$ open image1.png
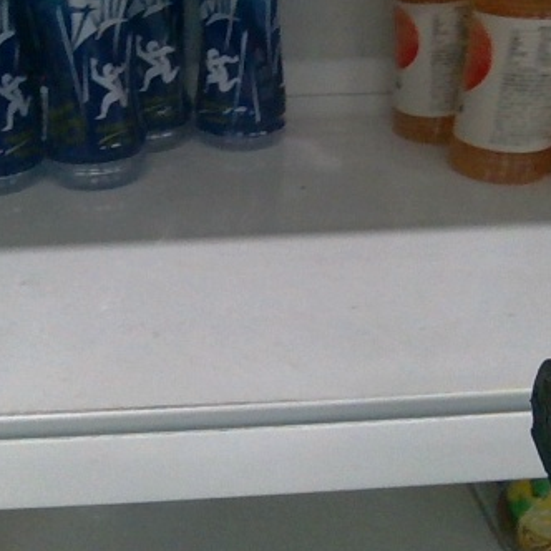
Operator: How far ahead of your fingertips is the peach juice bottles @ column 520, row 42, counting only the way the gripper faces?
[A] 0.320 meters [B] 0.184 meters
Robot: A
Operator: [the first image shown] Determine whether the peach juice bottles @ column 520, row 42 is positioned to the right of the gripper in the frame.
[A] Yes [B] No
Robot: A
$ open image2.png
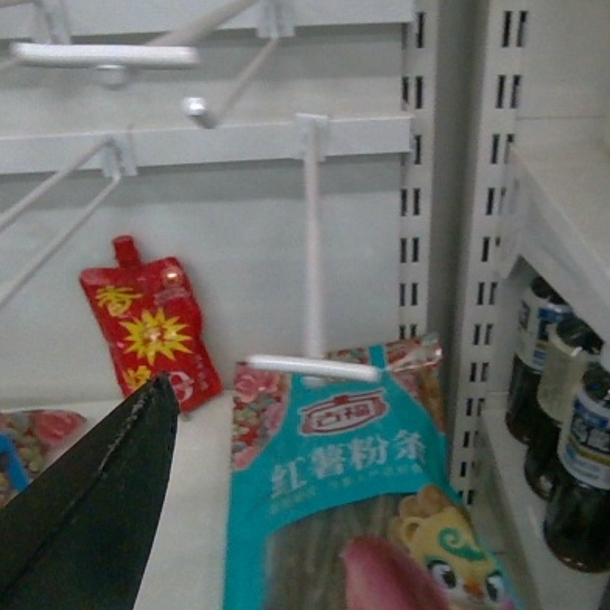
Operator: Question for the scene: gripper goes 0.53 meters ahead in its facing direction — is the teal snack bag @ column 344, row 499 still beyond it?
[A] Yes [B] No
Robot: B
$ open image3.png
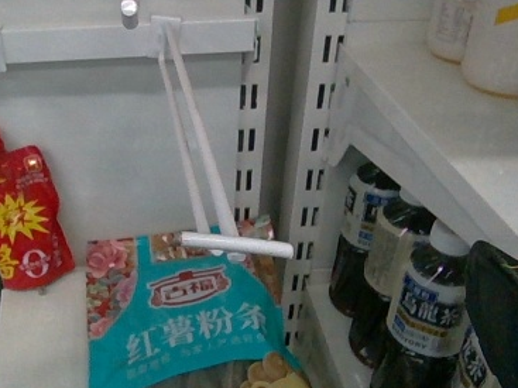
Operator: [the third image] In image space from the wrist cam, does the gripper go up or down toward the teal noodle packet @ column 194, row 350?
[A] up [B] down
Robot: B
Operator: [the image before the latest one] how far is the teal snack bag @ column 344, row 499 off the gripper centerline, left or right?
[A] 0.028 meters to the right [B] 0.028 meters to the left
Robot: B
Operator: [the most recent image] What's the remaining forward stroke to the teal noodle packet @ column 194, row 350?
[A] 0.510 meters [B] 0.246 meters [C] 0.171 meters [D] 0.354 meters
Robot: B
